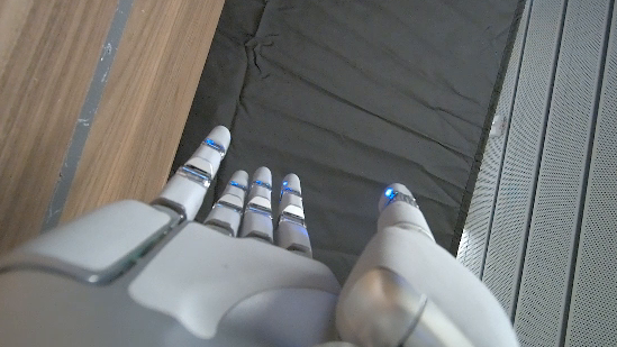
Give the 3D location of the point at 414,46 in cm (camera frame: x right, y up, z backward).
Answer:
(31.7, 35.2, -76.0)

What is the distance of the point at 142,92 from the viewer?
0.290 m

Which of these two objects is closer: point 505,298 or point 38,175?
point 38,175

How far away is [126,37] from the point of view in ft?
0.771

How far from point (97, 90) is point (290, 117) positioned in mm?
442

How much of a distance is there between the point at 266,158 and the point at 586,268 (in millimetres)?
1367

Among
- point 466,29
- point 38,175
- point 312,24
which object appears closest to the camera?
point 38,175

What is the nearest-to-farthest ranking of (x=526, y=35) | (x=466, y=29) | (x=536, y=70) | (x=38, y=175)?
(x=38, y=175), (x=466, y=29), (x=536, y=70), (x=526, y=35)

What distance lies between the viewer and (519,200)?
4.393 ft

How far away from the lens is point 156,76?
1.021ft

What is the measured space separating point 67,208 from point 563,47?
203.2cm

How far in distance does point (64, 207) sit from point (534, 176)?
5.776 ft

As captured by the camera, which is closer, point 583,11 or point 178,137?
point 178,137

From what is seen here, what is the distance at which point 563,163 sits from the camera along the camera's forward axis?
120.8 centimetres

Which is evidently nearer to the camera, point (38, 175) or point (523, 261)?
point (38, 175)

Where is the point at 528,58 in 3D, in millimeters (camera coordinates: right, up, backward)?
(1294, 621, -1493)

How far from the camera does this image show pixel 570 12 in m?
1.366

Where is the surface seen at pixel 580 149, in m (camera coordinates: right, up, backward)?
(1.249, 0.099, -1.164)

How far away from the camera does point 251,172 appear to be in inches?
23.43

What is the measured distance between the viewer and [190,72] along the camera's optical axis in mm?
418

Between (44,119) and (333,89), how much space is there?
0.588 m

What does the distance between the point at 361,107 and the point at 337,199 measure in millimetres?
247

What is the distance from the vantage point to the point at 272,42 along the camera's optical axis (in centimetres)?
61.5
